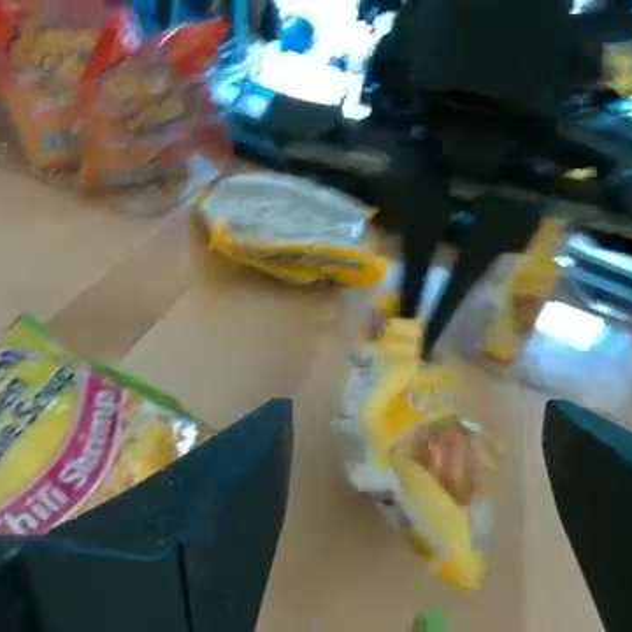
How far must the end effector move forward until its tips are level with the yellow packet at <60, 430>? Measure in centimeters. Approximately 8.5 centimeters.
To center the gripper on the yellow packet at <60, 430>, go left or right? Left for the yellow packet at <60, 430>.
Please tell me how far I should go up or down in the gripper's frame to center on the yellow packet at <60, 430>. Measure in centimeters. The gripper should go 5.3 centimeters down.
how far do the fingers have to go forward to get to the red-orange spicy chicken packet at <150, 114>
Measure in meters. 0.328 meters from the fingertips.
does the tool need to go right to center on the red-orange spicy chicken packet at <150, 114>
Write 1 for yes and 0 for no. 0
